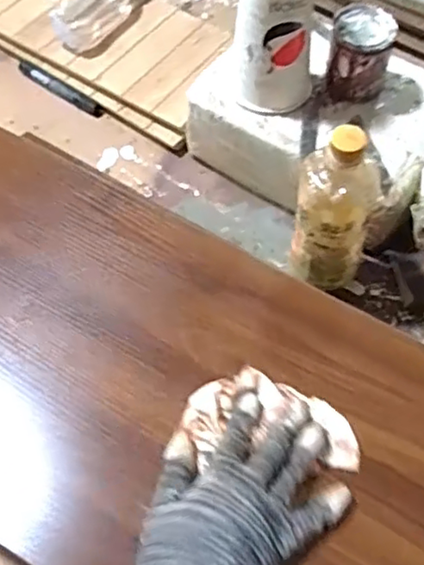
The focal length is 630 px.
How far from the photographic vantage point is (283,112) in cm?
68.6

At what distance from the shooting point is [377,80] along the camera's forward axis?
665 mm

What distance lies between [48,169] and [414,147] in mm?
381

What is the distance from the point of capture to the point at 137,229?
2.062ft

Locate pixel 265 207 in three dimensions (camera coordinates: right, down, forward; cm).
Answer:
(6.5, -8.7, 75.0)

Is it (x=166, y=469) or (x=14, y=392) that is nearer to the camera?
(x=166, y=469)

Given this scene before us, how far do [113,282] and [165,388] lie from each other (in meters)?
0.122

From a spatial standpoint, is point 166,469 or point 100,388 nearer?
point 166,469

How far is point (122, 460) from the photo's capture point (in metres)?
0.480

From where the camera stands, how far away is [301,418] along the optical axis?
0.484 m

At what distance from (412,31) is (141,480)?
0.664 metres

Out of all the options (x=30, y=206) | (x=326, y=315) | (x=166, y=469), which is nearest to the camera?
(x=166, y=469)

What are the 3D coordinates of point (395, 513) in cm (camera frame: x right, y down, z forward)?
(14.1, 17.8, 46.4)

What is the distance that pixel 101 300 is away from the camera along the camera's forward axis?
573mm

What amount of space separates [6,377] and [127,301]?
0.121 m

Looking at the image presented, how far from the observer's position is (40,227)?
0.616m

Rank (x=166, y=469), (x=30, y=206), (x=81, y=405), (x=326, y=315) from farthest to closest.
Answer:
(x=30, y=206) > (x=326, y=315) > (x=81, y=405) > (x=166, y=469)

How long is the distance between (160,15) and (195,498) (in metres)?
0.687

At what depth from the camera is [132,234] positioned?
622 millimetres

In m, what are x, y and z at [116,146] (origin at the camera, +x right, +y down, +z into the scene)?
(-0.116, -0.165, 0.797)

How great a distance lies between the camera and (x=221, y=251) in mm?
616

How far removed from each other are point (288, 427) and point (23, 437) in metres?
0.206

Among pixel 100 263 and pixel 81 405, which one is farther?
pixel 100 263
